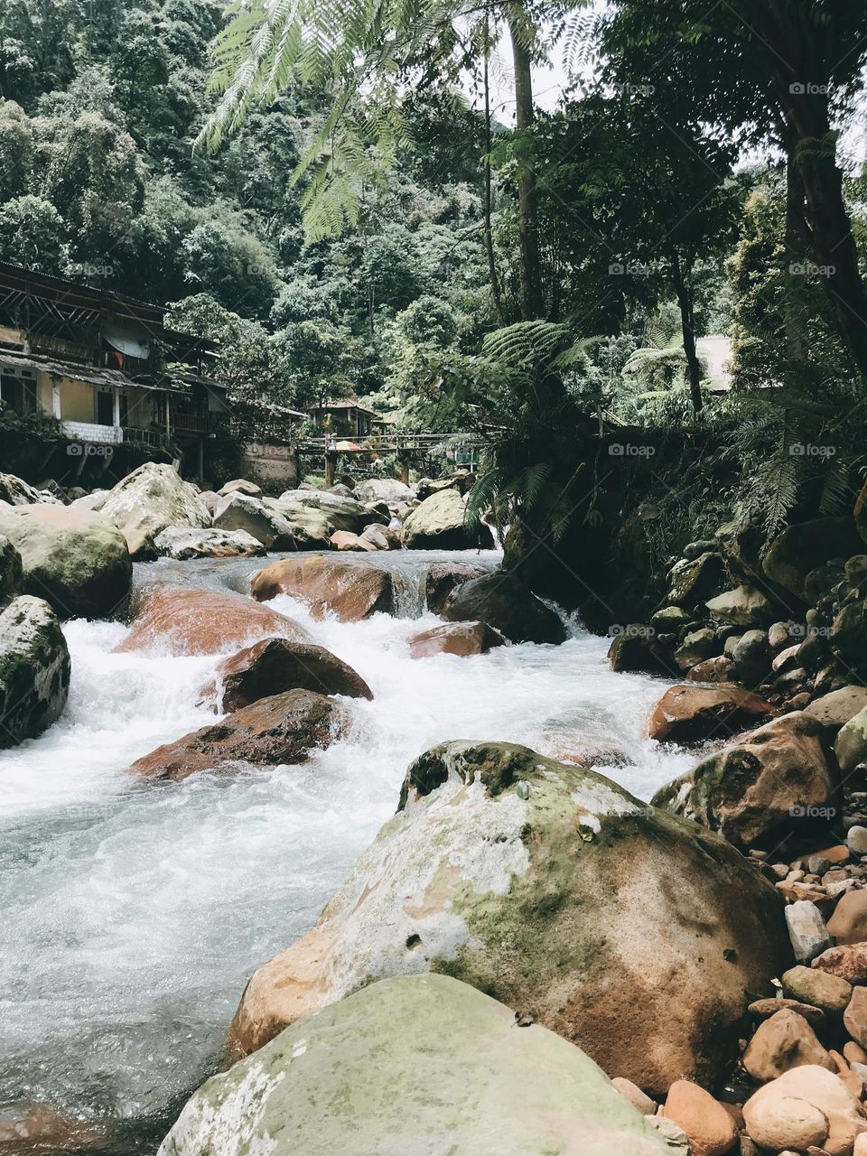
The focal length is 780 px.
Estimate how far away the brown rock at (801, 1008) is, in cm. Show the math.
Endpoints: (747, 1007), (824, 1013)
Real size: about 22.8 cm
Size in pixels = sqrt((824 - 747)^2 + (1013 - 1007)^2) = 77 px
Depth = focal length * real size / size in pixels = 780 * 22.8 / 77 = 231.0 cm
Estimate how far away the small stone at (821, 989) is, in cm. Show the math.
Endpoints: (782, 974), (849, 1002)
Real size: about 21.4 cm
Size in pixels = sqrt((849 - 782)^2 + (1002 - 974)^2) = 73 px
Depth = focal length * real size / size in pixels = 780 * 21.4 / 73 = 228.7 cm
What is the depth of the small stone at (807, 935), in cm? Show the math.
Endpoints: (797, 900), (815, 958)
Real size: about 20.5 cm
Size in pixels = sqrt((815 - 797)^2 + (958 - 900)^2) = 61 px
Depth = focal length * real size / size in pixels = 780 * 20.5 / 61 = 262.1 cm
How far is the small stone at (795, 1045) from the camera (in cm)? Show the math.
Endpoints: (742, 1058), (833, 1058)
Real size: about 25.1 cm
Size in pixels = 833 - 742 = 91 px
Depth = focal length * real size / size in pixels = 780 * 25.1 / 91 = 215.1 cm
